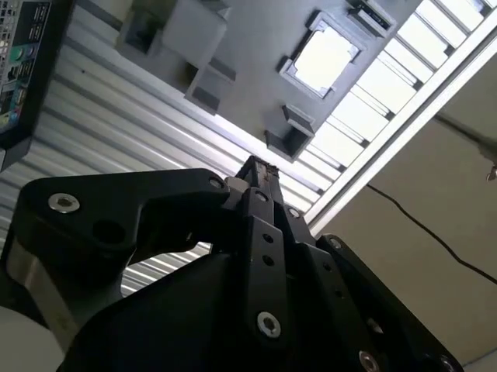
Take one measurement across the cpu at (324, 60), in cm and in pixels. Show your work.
True span ≈ 4.3 cm
Opposite edges: (305, 46), (340, 73)
Span in the image = sqrt((340 - 305)^2 + (73 - 46)^2) = 44 px
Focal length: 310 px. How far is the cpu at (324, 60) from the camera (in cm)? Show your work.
Distance = focal length * true span / span in the image = 310 * 4.3 / 44 = 30.3 cm
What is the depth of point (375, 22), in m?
0.261
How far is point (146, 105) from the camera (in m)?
0.328
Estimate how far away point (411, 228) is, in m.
1.436
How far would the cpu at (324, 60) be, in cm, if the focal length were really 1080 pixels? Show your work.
Distance = focal length * true span / span in the image = 1080 * 4.3 / 44 = 105.5 cm
